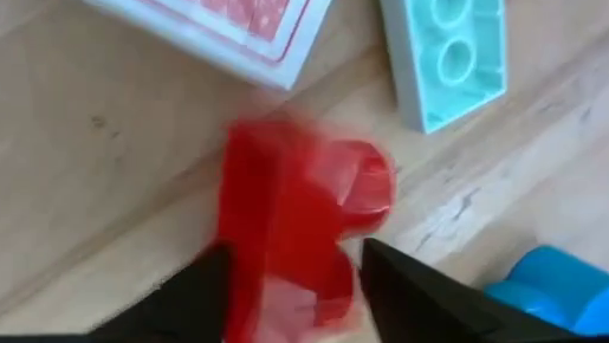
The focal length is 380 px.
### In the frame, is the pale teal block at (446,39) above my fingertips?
yes

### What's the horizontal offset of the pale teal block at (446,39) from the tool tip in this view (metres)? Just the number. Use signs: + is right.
0.041

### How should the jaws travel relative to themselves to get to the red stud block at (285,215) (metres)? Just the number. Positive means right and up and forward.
(-0.004, 0.020, -0.018)

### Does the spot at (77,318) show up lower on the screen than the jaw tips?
yes

